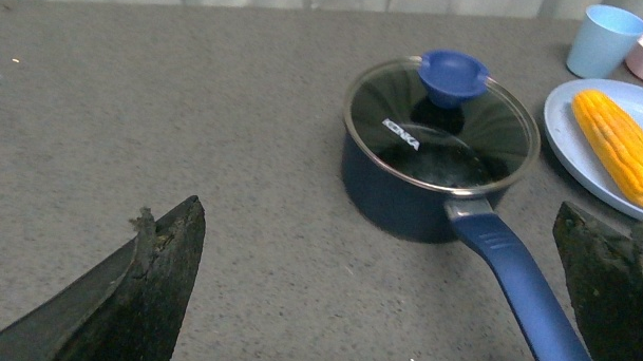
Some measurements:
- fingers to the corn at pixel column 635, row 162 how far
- Close to 40.5 cm.
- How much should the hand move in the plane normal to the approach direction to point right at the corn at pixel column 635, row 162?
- Go 27.5 cm right and 15.4 cm down.
